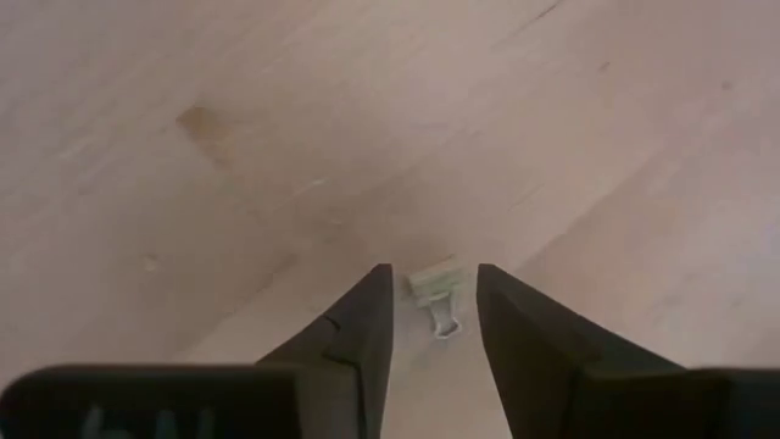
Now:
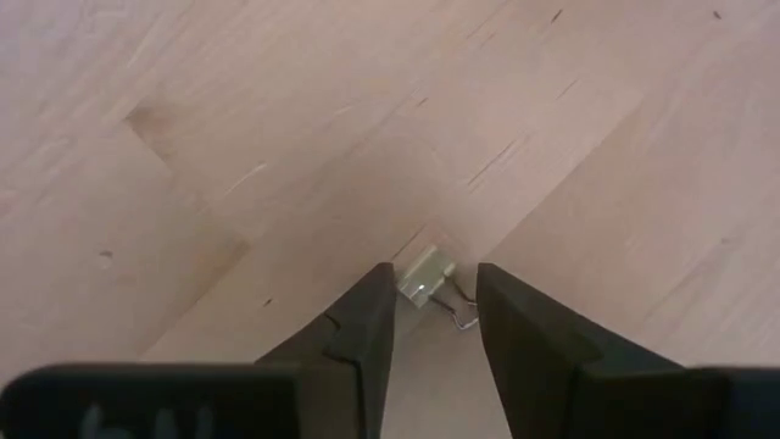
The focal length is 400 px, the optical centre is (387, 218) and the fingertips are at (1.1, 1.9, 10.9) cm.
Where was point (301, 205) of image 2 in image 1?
[348, 225]
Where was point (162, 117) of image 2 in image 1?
[220, 122]
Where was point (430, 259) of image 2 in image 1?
[450, 272]
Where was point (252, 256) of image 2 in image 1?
[299, 264]
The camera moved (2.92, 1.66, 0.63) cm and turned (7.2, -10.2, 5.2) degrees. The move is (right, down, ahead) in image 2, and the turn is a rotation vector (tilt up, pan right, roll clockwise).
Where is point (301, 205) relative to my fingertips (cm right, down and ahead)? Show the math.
Same point in image 1: (348, 225)
Lens distortion: small
With the camera's turn undone = (348, 225) rotated by (-7.2, 10.2, -5.2) degrees = (422, 276)
Parallax in x = 422 - 301 = 121 px
Pixels from centre = 422 - 387 = 35 px
Depth = (focal length × move right - pixels from centre × move ahead) / parallax = (400 × 2.92 - 35 × 0.63) / 121 = (1168 - 22.05) / 121 = 1145.95 / 121 = 9.5 cm
Right of the camera = (x - centre x) × depth / focal length = (301 - 387) × 9.5 / 400 = -2.0 cm
Down from the camera = (y - centre y) × depth / focal length = (205 - 218) × 9.5 / 400 = -0.3 cm
From the fingertips = (right, down, depth) - fingertips = (-2.0, -0.3, 9.5) - (1.1, 1.9, 10.9) = (-3.1, -2.2, -1.4) cm
Would the fingertips close on that exact spot? no
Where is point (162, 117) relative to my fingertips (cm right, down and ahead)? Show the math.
Same point in image 1: (220, 122)
Lens distortion: small
With the camera's turn undone = (220, 122) rotated by (-7.2, 10.2, -5.2) degrees = (296, 189)
Parallax in x = 296 - 162 = 134 px
Pixels from centre = 296 - 387 = -91 px
Depth = (focal length × move right - pixels from centre × move ahead) / parallax = (400 × 2.92 - (-91) × 0.63) / 134 = (1168 - (-57.33)) / 134 = 1225.33 / 134 = 9.1 cm
Right of the camera = (x - centre x) × depth / focal length = (162 - 387) × 9.1 / 400 = -5.1 cm
Down from the camera = (y - centre y) × depth / focal length = (117 - 218) × 9.1 / 400 = -2.3 cm
From the fingertips = (right, down, depth) - fingertips = (-5.1, -2.3, 9.1) - (1.1, 1.9, 10.9) = (-6.2, -4.2, -1.8) cm
Would the fingertips close on that exact spot? no
